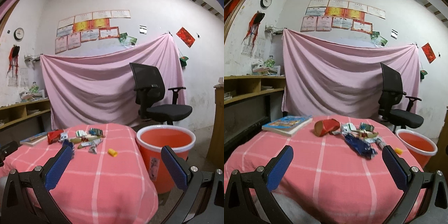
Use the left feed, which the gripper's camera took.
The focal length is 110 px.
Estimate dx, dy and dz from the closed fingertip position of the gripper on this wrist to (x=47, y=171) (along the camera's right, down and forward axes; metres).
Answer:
(-0.054, 0.004, -0.070)

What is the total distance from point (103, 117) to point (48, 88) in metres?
0.808

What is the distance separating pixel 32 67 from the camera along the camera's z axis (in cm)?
119.6

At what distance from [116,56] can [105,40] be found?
0.307 meters

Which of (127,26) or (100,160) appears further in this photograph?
(127,26)

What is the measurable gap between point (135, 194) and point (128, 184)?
28 mm

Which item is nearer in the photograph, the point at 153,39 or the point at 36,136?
the point at 36,136

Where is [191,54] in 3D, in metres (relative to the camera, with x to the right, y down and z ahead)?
(1.258, -0.934, 1.145)

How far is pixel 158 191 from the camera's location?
1.240 feet

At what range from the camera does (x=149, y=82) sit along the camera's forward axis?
103.6cm

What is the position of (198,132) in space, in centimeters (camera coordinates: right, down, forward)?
(138.8, 32.0, 126.4)

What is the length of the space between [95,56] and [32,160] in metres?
1.244

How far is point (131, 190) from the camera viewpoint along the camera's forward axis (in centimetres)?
16.0

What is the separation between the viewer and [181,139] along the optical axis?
1.455 ft

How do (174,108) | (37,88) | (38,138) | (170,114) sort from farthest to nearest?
(37,88) → (174,108) → (170,114) → (38,138)

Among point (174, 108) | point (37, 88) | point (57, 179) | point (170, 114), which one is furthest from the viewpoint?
point (37, 88)

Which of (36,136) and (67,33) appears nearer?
(36,136)

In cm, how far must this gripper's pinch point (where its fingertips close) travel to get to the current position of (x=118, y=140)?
25.9

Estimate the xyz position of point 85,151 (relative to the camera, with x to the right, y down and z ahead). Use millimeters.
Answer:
(-83, 122, 312)

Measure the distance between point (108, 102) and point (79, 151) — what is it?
0.977 meters

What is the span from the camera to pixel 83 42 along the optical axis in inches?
46.42

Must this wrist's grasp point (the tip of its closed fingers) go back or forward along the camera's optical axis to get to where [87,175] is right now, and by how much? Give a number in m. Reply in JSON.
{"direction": "forward", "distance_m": 0.072}

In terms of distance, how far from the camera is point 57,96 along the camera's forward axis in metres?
1.205

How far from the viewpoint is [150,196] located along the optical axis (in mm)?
188

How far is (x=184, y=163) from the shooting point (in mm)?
64

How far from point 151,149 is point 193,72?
5.216 ft

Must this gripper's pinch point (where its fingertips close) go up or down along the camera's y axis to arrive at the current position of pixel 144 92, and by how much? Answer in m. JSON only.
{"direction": "up", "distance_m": 0.199}
